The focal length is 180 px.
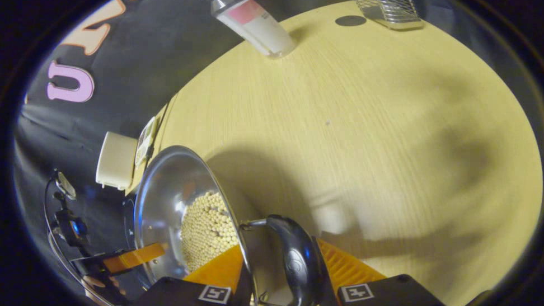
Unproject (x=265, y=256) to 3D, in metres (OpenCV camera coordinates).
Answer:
(-0.006, 0.086, 0.111)

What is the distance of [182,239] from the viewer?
0.25 metres

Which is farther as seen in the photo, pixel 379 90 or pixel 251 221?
pixel 379 90

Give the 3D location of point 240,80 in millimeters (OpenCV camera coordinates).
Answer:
(-59, -154, 309)

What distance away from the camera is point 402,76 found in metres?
0.14

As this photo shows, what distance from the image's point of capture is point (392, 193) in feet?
0.41

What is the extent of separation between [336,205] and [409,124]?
4.47 inches

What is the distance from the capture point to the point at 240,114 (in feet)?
0.88

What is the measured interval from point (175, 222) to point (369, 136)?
0.32 meters

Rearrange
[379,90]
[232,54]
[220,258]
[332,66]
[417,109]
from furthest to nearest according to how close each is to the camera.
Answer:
[232,54] → [332,66] → [379,90] → [417,109] → [220,258]

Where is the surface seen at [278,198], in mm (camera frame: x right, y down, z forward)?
(7, 55, 185)

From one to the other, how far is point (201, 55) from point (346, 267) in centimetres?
56.6

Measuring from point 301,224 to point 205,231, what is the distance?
151 millimetres

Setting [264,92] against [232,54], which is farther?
[232,54]

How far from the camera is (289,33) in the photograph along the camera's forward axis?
292 millimetres

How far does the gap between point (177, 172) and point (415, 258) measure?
1.007 ft

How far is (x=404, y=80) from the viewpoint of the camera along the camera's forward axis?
14.3 cm

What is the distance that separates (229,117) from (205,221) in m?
0.19

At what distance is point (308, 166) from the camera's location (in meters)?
0.18

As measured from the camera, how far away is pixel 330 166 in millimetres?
165

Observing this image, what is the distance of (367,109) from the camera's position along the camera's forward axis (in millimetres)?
161

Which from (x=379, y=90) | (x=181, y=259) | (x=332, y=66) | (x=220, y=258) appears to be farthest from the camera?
(x=181, y=259)

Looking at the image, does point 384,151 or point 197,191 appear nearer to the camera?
point 384,151
